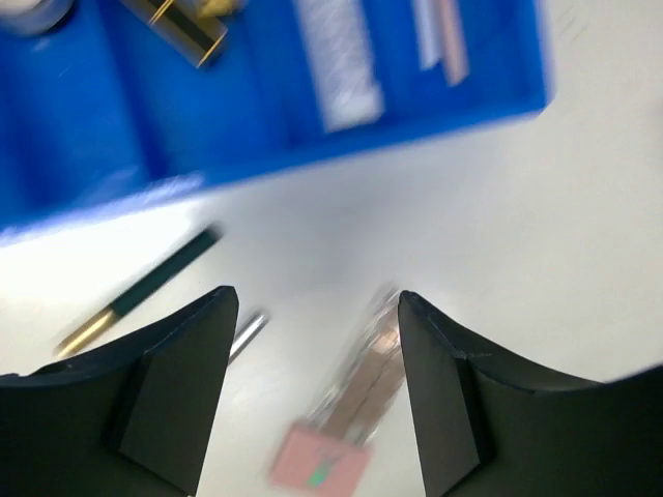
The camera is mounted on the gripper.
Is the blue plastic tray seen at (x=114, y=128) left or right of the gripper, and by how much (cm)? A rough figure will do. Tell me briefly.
14 centimeters left, approximately.
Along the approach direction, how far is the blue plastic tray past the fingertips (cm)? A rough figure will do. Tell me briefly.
I'd say 15 centimeters.
